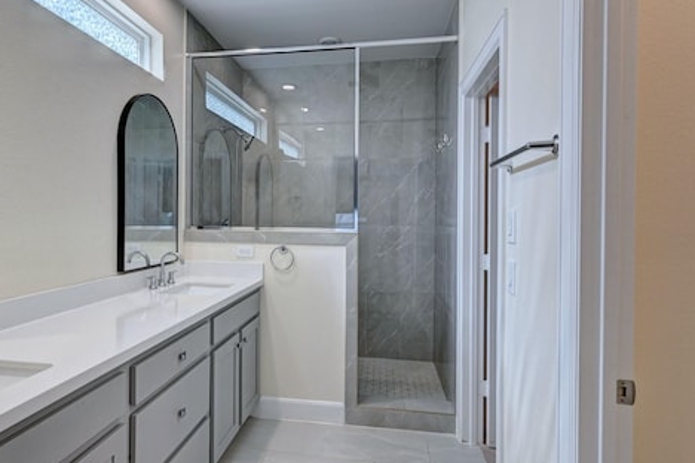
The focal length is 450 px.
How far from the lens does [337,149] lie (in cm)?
357

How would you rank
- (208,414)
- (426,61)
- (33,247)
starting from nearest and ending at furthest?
(33,247), (208,414), (426,61)

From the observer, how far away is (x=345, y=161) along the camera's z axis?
3.52 metres

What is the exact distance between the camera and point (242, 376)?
8.48 feet

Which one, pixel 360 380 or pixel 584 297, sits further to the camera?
pixel 360 380

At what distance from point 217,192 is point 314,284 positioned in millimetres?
1047

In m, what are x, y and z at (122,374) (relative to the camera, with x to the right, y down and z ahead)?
(-0.72, 0.46, 1.37)

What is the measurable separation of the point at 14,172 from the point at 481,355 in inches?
99.6

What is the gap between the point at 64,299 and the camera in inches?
69.8

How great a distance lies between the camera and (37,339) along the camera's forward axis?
4.73 ft

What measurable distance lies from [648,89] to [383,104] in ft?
9.50

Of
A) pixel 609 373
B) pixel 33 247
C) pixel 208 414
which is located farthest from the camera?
pixel 208 414

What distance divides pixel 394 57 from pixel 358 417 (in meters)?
2.78

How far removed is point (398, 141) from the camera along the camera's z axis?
3.92 metres

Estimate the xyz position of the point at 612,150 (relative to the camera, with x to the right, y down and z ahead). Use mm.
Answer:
(589, -184, 1074)

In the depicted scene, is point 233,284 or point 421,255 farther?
point 421,255

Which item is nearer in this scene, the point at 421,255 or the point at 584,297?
the point at 584,297

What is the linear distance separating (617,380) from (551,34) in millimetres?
918

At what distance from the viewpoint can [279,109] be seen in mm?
3663

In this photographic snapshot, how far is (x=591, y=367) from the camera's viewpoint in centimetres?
111

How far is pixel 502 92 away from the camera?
1.85m

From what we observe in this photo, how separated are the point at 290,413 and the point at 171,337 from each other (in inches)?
59.8

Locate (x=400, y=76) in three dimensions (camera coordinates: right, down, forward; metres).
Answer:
(0.44, -1.35, 3.92)
